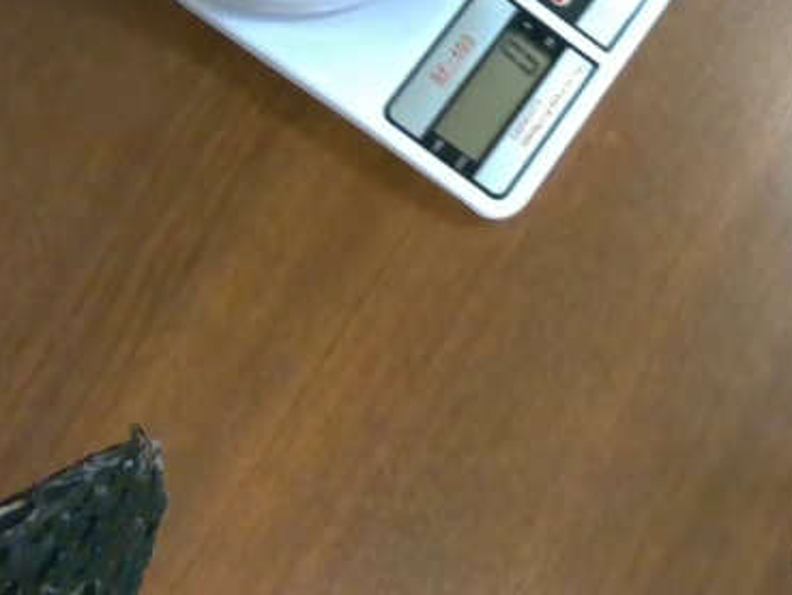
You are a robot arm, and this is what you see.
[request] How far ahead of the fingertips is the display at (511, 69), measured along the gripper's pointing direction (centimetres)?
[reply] Around 19.8 centimetres forward.
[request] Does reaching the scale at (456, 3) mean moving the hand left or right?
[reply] Hmm, left.
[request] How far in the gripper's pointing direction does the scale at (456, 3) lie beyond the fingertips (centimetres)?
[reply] About 20.8 centimetres.
